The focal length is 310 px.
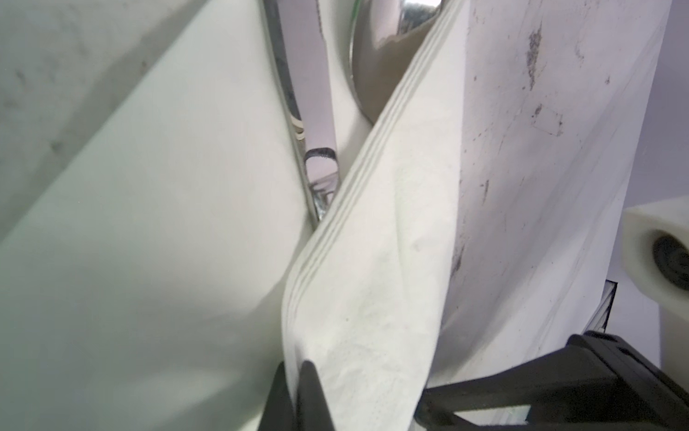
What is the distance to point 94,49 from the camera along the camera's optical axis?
0.049 meters

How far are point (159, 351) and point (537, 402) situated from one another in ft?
0.505

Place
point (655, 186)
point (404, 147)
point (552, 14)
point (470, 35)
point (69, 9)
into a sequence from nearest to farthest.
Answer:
point (69, 9) → point (404, 147) → point (470, 35) → point (552, 14) → point (655, 186)

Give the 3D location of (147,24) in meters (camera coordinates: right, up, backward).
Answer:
(-0.038, 0.034, -0.053)

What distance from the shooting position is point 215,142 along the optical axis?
6.7cm

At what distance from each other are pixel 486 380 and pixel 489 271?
6.7cm

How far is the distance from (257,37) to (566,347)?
182mm

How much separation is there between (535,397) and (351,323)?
0.314ft

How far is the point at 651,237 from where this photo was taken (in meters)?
0.127

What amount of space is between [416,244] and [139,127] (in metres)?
0.092

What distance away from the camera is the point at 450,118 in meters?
0.111

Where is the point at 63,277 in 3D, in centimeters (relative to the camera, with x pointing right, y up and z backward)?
(-5.5, -1.1, -5.4)

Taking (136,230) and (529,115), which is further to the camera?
(529,115)

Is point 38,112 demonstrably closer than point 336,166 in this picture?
Yes

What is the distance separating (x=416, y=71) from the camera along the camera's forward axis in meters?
0.096

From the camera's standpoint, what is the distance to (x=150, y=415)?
7.4cm

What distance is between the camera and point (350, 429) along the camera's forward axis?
11.9 centimetres

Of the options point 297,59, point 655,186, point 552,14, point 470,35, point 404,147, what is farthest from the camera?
point 655,186

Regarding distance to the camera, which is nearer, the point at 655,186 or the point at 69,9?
the point at 69,9

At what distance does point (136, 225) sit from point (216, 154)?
0.022 metres

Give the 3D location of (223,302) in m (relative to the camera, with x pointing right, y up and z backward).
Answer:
(-0.032, -0.021, -0.080)

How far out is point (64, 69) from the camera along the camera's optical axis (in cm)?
4.7

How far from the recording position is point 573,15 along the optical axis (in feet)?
0.669
